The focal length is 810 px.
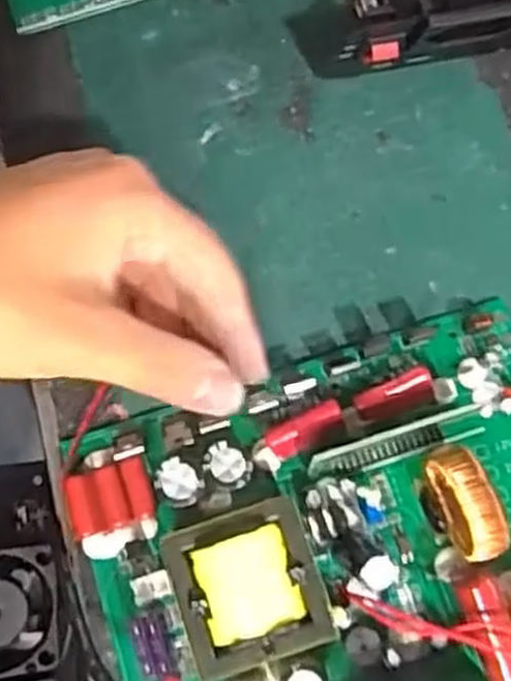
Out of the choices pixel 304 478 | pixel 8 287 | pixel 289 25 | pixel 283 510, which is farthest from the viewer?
pixel 289 25

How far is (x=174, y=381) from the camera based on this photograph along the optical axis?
0.262 m

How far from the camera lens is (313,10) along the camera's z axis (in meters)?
0.339

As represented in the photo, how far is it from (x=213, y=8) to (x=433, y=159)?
0.378ft

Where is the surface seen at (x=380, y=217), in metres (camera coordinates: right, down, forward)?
(0.049, -0.048, 0.316)

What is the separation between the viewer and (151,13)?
33.8cm

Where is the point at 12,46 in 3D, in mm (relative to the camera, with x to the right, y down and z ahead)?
(-105, -127, 338)

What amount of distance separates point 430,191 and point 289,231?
0.058 meters

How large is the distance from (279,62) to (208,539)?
194 mm

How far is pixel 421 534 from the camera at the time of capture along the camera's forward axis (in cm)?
28.6

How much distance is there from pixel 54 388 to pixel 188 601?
0.306 ft

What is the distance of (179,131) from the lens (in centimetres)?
32.4

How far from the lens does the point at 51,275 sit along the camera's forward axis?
237mm

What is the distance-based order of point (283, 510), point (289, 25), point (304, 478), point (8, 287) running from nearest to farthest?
point (8, 287), point (283, 510), point (304, 478), point (289, 25)

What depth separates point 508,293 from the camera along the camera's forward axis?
0.309 m

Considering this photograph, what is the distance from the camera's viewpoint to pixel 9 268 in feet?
0.762

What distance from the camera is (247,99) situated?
328mm

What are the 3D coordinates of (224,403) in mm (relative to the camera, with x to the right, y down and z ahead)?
(-10, 21, 273)

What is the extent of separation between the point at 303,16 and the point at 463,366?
16.3 centimetres

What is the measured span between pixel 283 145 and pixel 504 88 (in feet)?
0.306

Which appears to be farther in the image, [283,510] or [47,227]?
[283,510]

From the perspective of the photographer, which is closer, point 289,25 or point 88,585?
point 88,585
